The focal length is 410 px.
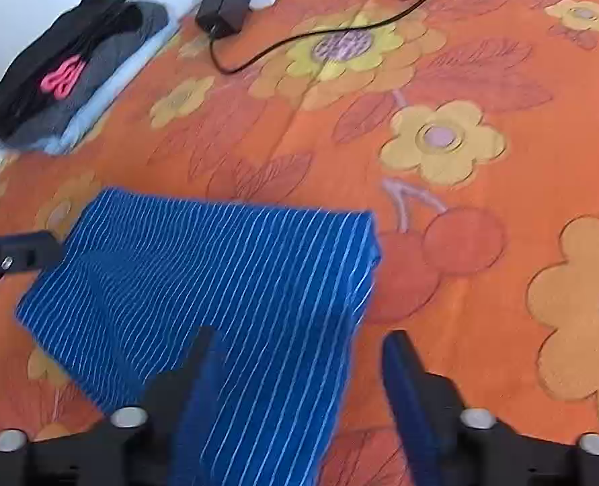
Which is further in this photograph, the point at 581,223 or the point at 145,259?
the point at 145,259

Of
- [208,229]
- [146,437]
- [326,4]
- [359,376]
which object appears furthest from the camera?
[326,4]

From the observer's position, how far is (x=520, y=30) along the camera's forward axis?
25.4 centimetres

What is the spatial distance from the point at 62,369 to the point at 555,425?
0.258 meters

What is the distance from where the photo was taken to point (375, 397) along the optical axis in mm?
151

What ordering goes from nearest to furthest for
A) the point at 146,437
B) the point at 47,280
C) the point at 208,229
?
1. the point at 146,437
2. the point at 208,229
3. the point at 47,280

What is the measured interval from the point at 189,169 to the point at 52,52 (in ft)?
0.974

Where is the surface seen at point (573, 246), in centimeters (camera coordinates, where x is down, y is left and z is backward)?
(0.2, -12.1, -15.4)

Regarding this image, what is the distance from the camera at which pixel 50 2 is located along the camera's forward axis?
60.9 cm

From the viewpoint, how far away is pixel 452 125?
0.220 meters

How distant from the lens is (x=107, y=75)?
0.438 meters

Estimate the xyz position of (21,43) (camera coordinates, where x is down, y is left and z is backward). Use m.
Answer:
(-0.482, 0.679, -0.752)

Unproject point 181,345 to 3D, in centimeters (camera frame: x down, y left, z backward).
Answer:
(4.3, 4.9, -16.4)

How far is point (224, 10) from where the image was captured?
0.391 meters

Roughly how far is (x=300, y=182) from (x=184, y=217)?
2.71 inches

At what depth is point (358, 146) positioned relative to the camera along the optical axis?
237mm

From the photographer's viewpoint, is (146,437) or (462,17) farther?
(462,17)

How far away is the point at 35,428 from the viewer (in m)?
0.197

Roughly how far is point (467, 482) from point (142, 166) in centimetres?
31.8

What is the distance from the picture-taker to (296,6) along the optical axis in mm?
414

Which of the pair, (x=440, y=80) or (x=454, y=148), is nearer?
(x=454, y=148)

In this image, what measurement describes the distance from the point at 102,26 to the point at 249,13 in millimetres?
183

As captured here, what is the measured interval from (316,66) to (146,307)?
0.748ft
